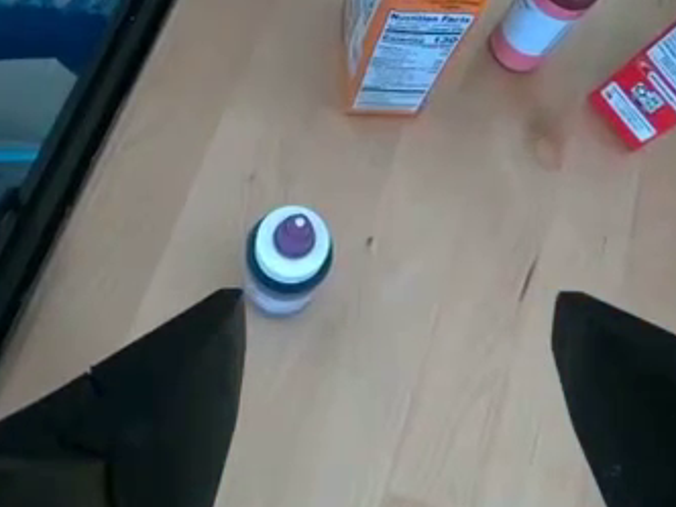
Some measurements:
So how far away from us is the upright violet bottle at pixel (290, 255) in this picture?
0.241 meters

the camera and pixel (133, 74) more than 0.17 meters apart?
yes

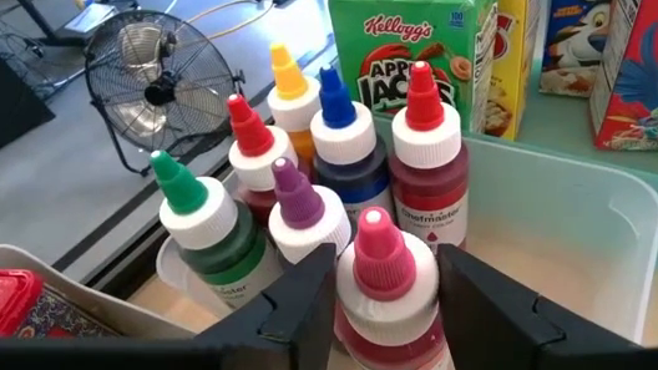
So how far away from us is the pink-capped bottle at pixel (379, 256) in this picture?
0.088 meters

the camera and the cap at pixel (347, 289) more than 0.2 meters apart?
no

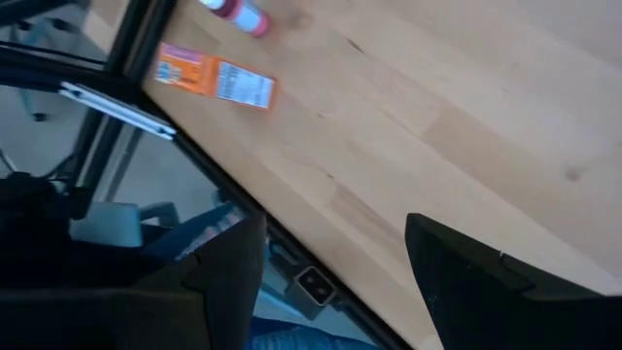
So how far away from us is the wooden worktop at pixel (466, 126) in this picture?
0.316 meters

the camera and pixel (425, 230) more than 0.21 meters apart?
no

